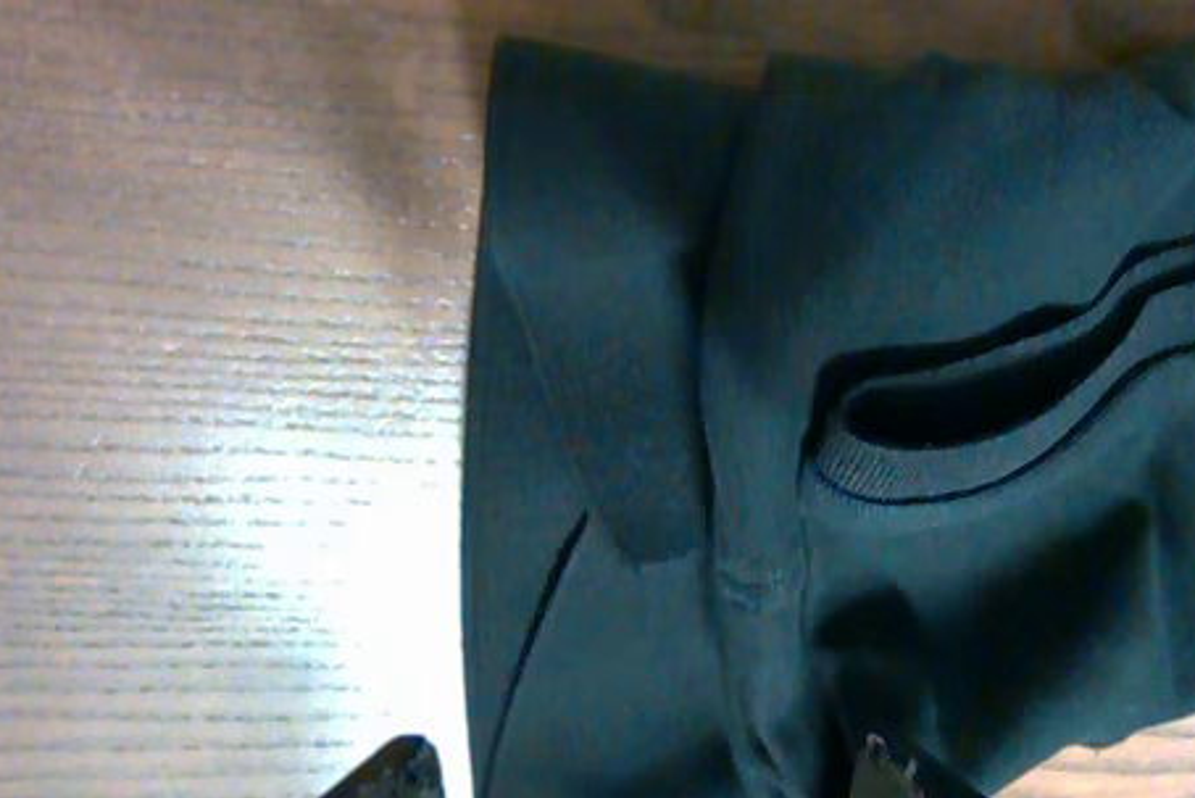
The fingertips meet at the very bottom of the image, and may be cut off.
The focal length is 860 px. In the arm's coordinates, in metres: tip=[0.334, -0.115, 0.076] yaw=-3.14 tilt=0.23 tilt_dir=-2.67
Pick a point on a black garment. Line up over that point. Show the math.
Black garment: at (975, 438)
Spot straight below the gripper: (564, 508)
Offset right in the image ~ 0.080 m
Offset up in the image ~ 0.015 m
Image right, in the arm's axes = (cos(yaw), sin(yaw)) = (cos(-3.14), sin(-3.14)) = (-1.000, -0.002)
Image up, in the arm's axes = (-sin(yaw), cos(yaw)) = (0.002, -1.000)
Move = offset right * image right + offset up * image up = 0.080 * (-1.000, -0.002) + 0.015 * (0.002, -1.000) = (-0.080, -0.015) m
New position = tip + move = (0.334, -0.115) + (-0.080, -0.015) = (0.254, -0.130) m
Length of the move = sqrt((-0.080)**2 + (-0.015)**2) = 0.081 m
Lined up before moving (within 0.02 m)? 0.081 >= 0.02, so no
